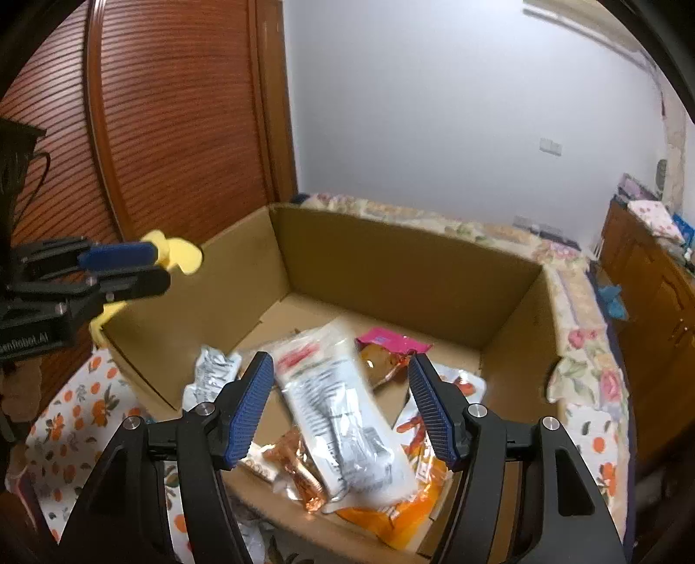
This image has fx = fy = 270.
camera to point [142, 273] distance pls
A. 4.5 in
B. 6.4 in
A
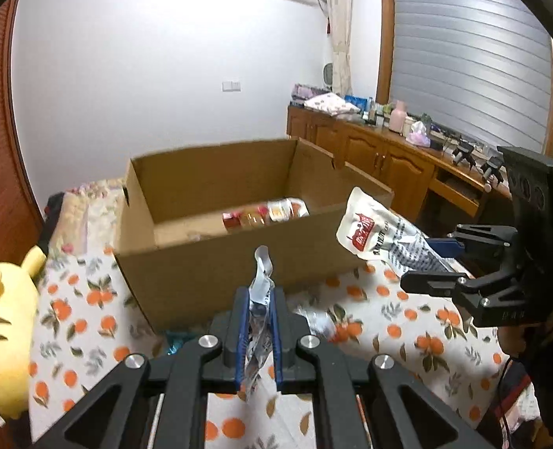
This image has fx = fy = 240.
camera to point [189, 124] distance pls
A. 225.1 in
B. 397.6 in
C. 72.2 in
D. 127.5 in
C
